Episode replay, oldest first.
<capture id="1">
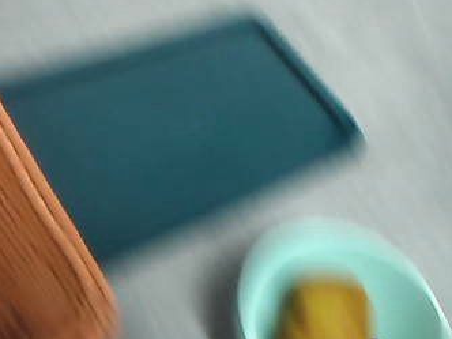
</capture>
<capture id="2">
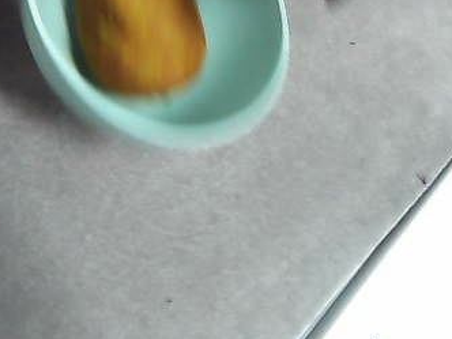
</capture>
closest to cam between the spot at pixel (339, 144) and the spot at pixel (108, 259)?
the spot at pixel (108, 259)
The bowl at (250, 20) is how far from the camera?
about 337 mm
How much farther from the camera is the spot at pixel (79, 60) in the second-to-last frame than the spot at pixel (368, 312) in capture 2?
95 mm
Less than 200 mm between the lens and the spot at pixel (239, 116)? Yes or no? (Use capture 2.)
no
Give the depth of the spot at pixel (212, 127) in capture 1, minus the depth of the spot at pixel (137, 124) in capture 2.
169 mm
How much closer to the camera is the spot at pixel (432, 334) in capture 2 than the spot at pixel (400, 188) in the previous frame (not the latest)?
101 mm
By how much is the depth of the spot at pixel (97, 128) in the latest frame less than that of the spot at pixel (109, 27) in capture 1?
155 mm
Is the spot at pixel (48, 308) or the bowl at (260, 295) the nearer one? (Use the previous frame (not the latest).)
the spot at pixel (48, 308)
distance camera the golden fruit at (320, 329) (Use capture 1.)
about 334 mm
